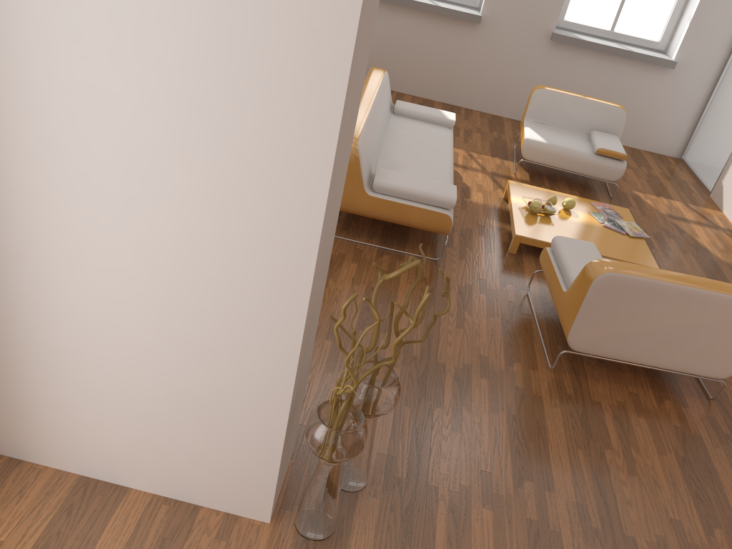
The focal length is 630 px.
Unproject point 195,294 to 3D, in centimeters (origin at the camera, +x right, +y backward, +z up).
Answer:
(-48, -179, -6)

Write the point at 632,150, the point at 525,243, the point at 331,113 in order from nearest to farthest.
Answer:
the point at 331,113, the point at 525,243, the point at 632,150

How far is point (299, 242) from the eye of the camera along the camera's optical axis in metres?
1.65

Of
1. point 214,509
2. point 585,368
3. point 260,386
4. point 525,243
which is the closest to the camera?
point 260,386

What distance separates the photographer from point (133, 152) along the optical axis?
62.7 inches

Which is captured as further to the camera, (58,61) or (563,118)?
(563,118)

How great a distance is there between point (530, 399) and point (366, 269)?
1.27 m

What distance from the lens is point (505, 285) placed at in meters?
4.00

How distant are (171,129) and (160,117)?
0.04 metres

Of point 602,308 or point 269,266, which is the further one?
point 602,308

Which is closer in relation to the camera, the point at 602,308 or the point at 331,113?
the point at 331,113

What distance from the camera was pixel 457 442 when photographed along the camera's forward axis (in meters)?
2.75

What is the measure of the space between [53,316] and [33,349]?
0.17 m

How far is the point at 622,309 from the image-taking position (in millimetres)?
3065

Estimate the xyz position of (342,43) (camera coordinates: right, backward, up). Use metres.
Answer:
(-0.05, -1.39, 0.50)

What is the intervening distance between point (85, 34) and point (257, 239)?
0.62 meters

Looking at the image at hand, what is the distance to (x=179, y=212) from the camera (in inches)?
65.4

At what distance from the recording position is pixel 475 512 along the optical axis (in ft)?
8.06

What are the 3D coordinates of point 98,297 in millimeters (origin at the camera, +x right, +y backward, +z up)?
(-778, -1843, -68)

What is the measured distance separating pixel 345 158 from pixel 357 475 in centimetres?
124

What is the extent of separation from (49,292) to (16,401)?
1.68ft

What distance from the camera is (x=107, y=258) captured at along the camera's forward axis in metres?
1.77

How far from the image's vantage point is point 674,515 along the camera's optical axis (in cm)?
264
